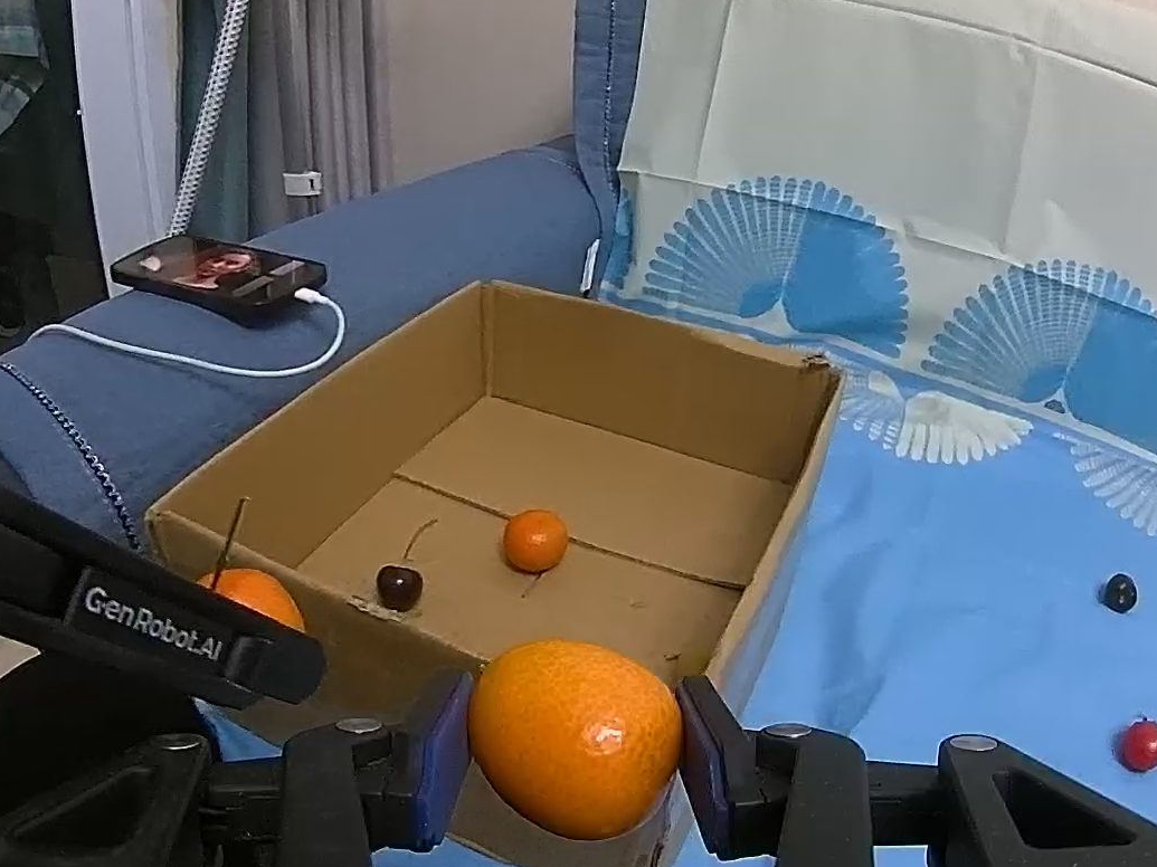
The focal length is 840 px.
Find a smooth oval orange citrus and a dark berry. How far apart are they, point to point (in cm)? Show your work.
Smooth oval orange citrus: pixel (574, 732), depth ≈ 11.7 cm
Dark berry: pixel (400, 586), depth ≈ 46.0 cm
Gap in the image plane ≈ 9.9 cm
Depth gap = 46.0 - 11.7 = 34.3 cm
Total distance = sqrt(gap in the image plane^2 + depth gap^2) = sqrt(9.9^2 + 34.3^2) = 35.7 cm
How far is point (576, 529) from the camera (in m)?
0.540
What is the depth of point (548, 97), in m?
1.032
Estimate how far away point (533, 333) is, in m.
0.621
